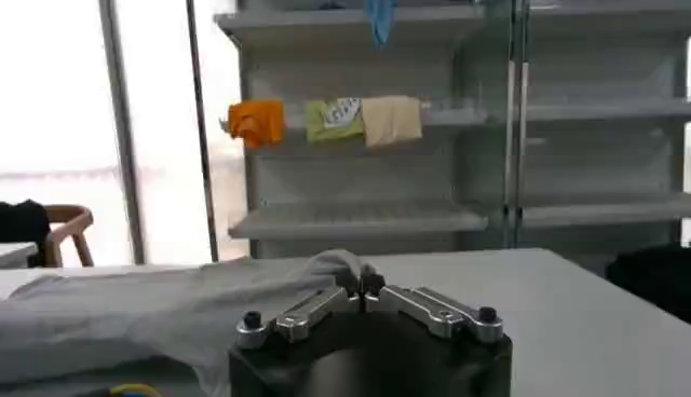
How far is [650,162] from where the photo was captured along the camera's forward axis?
1574mm

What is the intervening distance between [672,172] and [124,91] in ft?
8.558

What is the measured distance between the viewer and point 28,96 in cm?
180.4

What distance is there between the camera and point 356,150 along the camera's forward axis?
5.143 ft

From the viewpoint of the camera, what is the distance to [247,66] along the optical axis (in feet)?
5.069

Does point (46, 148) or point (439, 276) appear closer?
point (439, 276)

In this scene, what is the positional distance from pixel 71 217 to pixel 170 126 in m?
0.636

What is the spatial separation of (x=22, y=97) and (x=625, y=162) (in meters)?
2.929

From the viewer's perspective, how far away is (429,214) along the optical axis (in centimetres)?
131.5

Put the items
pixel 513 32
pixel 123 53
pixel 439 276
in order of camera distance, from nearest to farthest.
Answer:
1. pixel 439 276
2. pixel 513 32
3. pixel 123 53

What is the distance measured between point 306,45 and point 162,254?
131.2 cm

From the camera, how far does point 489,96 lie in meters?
1.215

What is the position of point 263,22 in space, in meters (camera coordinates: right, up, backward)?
(-0.289, 0.615, -1.195)

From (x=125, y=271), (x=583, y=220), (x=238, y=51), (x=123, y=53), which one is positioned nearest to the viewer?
(x=125, y=271)

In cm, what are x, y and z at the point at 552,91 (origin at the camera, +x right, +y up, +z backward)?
(88.0, 49.6, -154.1)

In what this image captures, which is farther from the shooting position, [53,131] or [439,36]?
[53,131]

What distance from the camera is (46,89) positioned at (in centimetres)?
179.5

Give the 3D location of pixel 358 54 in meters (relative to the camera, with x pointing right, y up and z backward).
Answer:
(0.039, 0.647, -1.531)

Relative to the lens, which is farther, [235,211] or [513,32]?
[235,211]

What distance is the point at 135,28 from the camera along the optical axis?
1.710 meters

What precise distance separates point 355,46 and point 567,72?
0.922 meters

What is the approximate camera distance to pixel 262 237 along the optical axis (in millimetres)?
1233

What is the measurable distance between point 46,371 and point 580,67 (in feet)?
6.255
